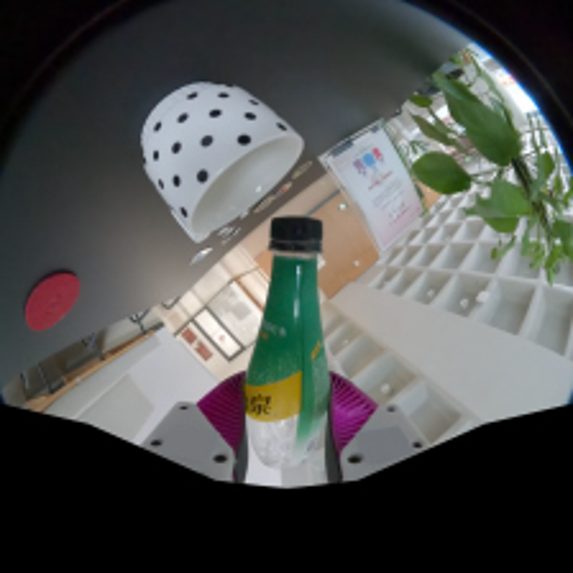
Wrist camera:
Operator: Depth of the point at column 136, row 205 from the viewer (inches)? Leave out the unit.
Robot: 6.5
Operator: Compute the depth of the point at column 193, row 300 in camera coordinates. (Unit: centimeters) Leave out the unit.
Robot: 493.0
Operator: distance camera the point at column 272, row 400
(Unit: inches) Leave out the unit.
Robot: 4.2
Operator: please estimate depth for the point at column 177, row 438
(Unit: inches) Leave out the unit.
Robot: 2.6
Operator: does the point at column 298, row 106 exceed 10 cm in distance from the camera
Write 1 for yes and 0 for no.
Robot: 1
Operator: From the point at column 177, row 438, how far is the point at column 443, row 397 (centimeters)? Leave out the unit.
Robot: 309.1
